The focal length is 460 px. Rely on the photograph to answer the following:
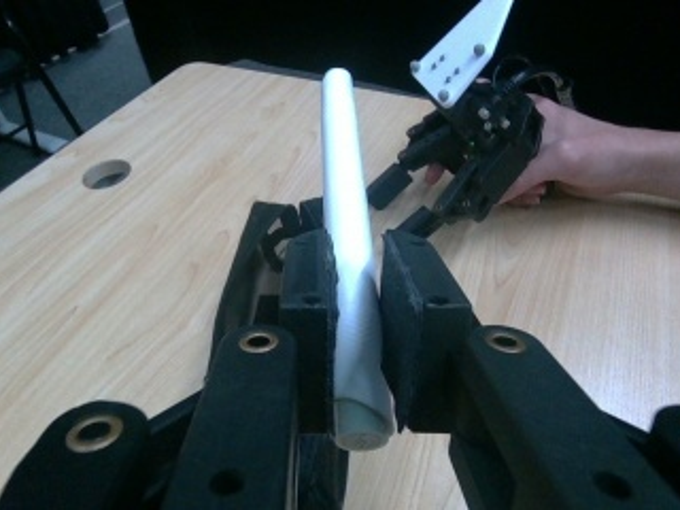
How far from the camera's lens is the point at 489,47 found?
0.283 m

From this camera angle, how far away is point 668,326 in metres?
0.317

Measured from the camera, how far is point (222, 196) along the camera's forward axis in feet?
1.399

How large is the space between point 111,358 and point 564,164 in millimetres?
343

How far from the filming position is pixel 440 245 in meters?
0.374

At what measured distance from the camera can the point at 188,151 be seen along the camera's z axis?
48.0 centimetres

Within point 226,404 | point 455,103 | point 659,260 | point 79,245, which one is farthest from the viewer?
point 79,245

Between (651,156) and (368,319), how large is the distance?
1.100 ft

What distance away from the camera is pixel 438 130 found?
369mm

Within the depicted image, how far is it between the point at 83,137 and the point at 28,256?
7.46 inches

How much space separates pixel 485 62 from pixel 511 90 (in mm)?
23

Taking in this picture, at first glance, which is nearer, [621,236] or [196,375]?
[196,375]

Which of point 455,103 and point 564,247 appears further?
point 564,247

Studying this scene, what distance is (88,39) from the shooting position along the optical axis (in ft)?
7.275

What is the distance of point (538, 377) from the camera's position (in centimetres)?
6.6

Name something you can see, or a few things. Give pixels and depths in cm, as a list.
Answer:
- white smooth cylindrical tube [345,213]: 13.1 cm

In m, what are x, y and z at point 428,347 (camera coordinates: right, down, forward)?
(0.015, 0.015, 0.078)

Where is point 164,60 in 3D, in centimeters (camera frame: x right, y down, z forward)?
(-59.3, -65.7, 152.0)
